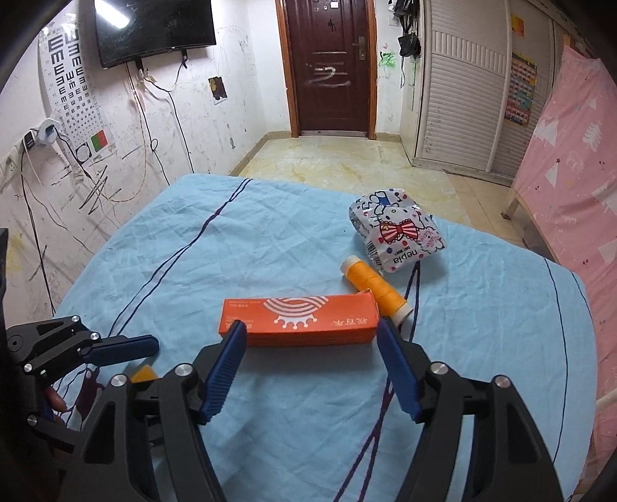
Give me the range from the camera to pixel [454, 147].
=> About 1549 millimeters
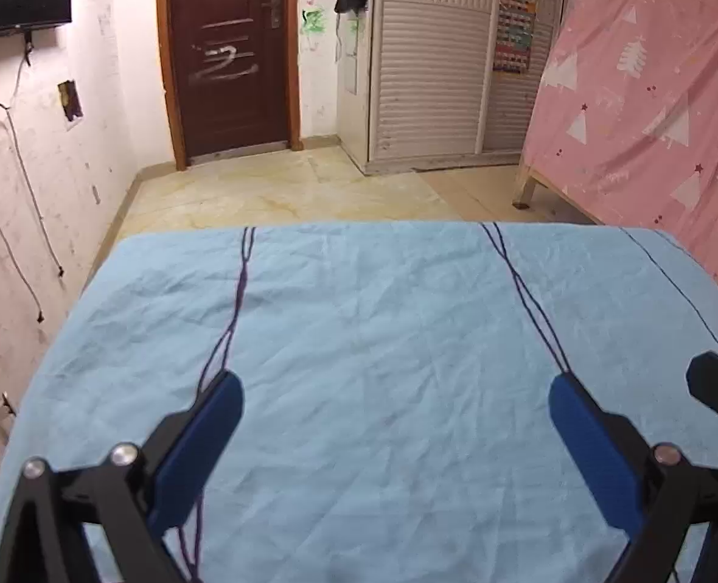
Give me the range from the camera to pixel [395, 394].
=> About 191 millimeters
